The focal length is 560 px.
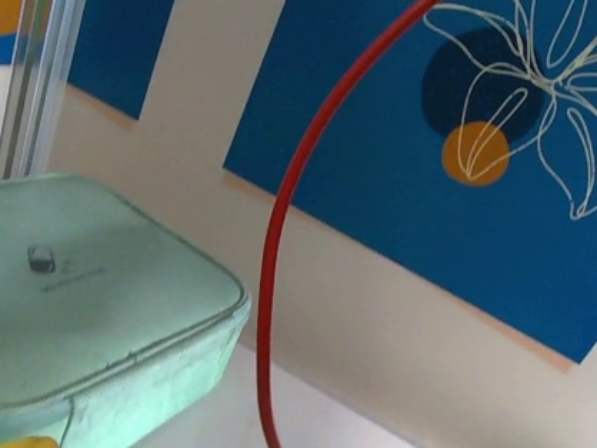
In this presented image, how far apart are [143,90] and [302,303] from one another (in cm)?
28.7

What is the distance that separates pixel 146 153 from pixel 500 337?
1.404 ft

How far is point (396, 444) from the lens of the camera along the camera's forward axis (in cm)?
51.4

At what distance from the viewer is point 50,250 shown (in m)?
0.431

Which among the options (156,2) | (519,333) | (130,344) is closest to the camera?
(130,344)

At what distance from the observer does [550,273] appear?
1.694 ft

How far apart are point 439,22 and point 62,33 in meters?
0.396

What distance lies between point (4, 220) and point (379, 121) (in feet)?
1.089

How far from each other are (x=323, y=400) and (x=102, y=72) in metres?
0.424

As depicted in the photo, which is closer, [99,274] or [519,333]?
[99,274]

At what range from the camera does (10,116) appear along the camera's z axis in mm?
652

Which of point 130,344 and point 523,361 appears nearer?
point 130,344

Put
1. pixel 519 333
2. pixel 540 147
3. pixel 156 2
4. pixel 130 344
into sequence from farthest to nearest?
pixel 156 2
pixel 519 333
pixel 540 147
pixel 130 344

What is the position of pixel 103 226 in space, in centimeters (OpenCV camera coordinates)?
(-16.5, 0.2, 48.8)

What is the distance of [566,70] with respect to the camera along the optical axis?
476 mm

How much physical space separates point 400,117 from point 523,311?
0.223m

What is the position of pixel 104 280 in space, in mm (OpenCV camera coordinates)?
(-141, 42, 418)

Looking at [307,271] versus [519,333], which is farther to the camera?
[307,271]

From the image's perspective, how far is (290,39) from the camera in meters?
0.555

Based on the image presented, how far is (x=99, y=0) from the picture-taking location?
0.616m

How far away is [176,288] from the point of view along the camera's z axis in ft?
1.448

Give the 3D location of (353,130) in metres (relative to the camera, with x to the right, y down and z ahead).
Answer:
(0.054, -0.091, 0.554)

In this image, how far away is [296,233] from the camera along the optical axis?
59.9cm
